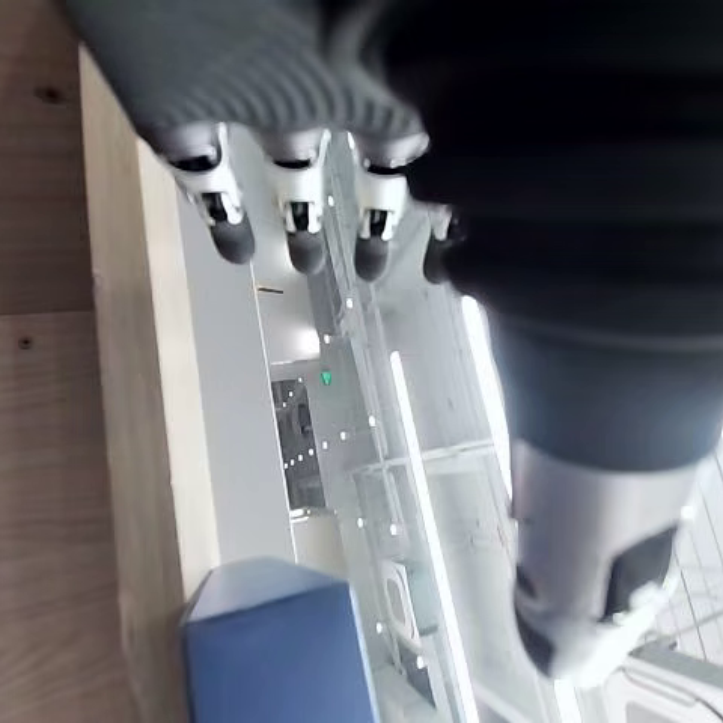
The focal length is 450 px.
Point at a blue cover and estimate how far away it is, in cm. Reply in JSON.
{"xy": [270, 633], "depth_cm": 8.3}
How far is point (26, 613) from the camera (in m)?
0.287
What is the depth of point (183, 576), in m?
0.100
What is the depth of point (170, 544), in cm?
10.0
